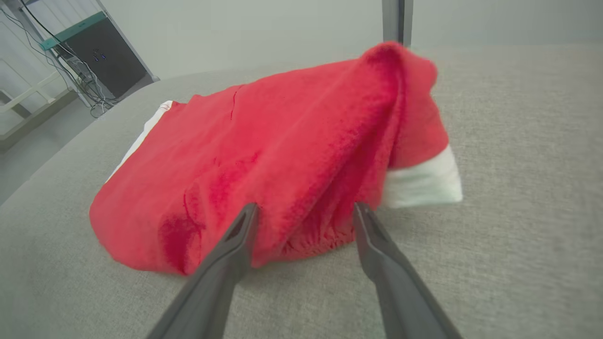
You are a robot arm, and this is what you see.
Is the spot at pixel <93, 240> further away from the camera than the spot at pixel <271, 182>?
Yes
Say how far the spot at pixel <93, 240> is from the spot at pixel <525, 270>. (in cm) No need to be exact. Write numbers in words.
Thirty-three centimetres
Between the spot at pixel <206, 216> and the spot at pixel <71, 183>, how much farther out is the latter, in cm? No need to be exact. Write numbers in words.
Eighteen centimetres
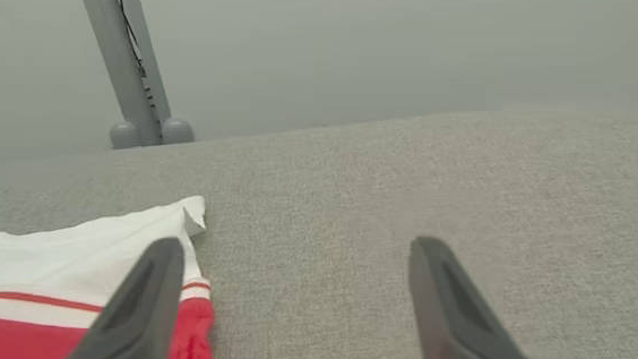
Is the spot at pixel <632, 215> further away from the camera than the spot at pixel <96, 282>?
Yes
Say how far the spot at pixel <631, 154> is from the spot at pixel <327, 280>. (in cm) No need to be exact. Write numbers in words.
Twenty-two centimetres
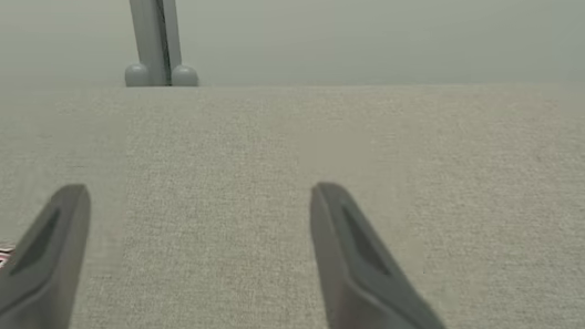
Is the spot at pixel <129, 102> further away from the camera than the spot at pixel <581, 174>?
Yes
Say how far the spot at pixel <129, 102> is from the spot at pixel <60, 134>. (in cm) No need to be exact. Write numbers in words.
Seven centimetres
